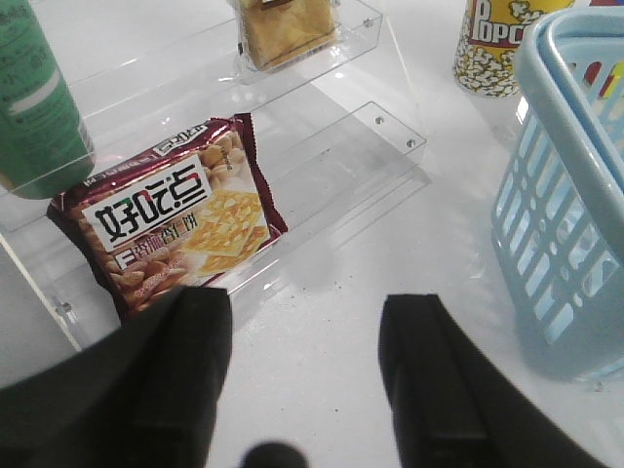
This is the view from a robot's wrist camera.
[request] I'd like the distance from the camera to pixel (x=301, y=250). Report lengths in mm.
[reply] around 426 millimeters
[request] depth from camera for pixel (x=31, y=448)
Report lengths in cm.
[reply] around 5.9 centimeters
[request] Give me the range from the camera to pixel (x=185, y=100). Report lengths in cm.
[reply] around 54.7 centimeters
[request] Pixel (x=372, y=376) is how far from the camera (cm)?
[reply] around 35.8 centimeters
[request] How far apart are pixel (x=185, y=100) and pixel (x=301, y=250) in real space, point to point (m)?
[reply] around 0.242 meters
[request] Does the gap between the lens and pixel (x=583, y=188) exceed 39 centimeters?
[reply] no
